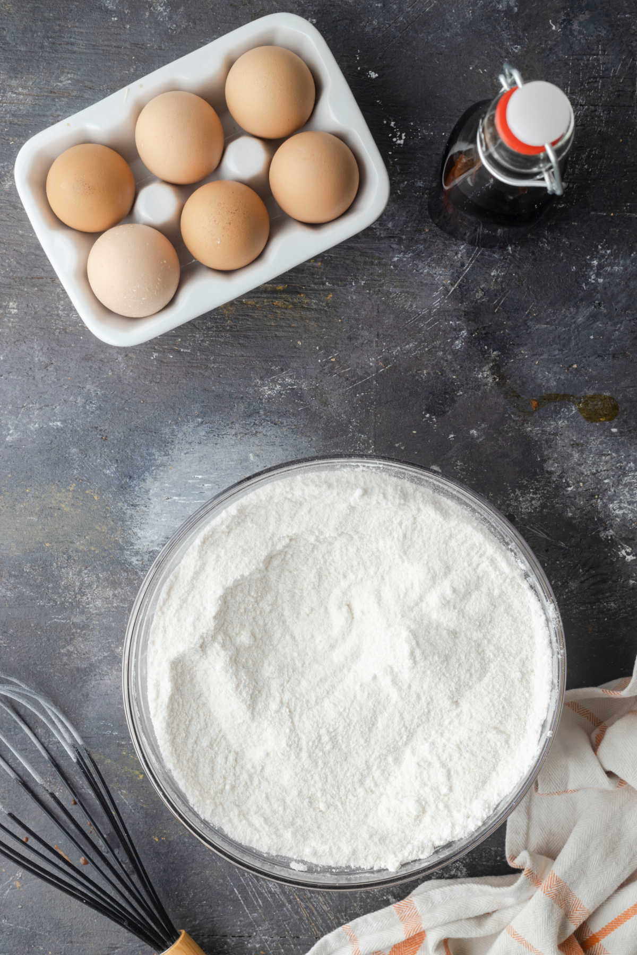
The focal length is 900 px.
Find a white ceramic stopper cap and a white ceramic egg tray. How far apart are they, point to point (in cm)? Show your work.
White ceramic stopper cap: pixel (537, 113), depth ≈ 37.3 cm
White ceramic egg tray: pixel (233, 165), depth ≈ 43.3 cm
Offset across the image ≈ 13.2 cm
Depth offset = 43.3 − 37.3 = 6.0 cm
Total distance = √(offset across the image² + depth offset²) = √(13.2² + 6.0²) = 14.5 cm
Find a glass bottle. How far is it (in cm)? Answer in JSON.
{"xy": [504, 162], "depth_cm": 39.7}
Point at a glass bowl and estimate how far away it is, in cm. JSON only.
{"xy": [141, 700], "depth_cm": 44.8}
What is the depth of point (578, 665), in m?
0.48
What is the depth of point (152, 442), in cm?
47.5
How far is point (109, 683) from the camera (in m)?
0.48
